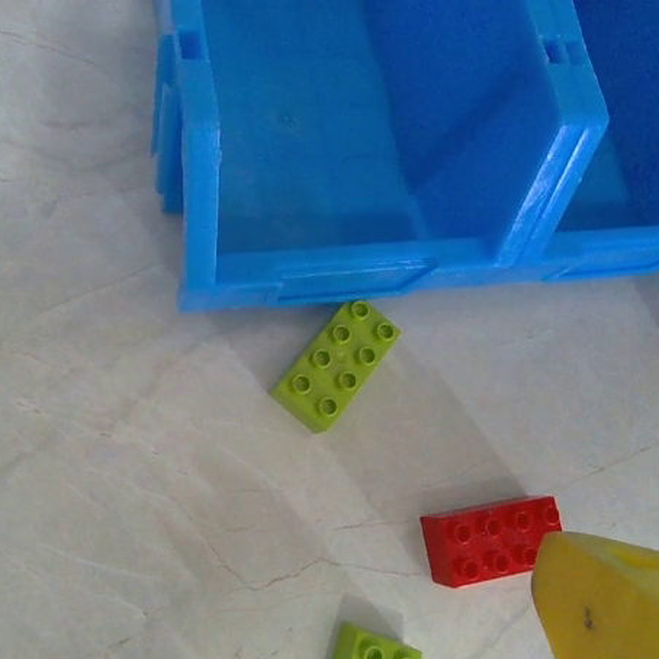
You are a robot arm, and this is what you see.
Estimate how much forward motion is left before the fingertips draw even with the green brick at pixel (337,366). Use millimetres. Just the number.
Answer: 171
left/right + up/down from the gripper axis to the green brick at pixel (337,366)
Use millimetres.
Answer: right by 42, down by 53
